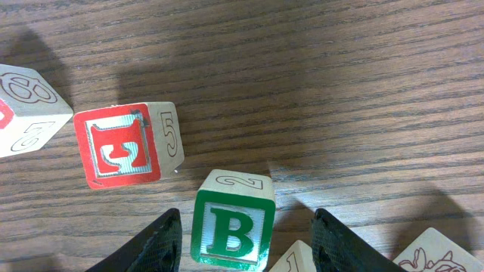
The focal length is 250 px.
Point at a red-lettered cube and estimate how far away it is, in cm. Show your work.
Location: (121, 143)
Opposite edges: (123, 105), (136, 183)
Span in pixels = √((136 - 123)² + (183 - 105)²) = 79 px
True span ≈ 2.9 cm
Depth = focal length × true span / span in pixels = 250 × 2.9 / 79 = 9.2 cm
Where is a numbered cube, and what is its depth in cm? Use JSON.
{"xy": [22, 106], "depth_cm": 9.7}
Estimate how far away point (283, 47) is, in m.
0.11
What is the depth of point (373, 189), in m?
0.12
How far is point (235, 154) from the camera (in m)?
0.12
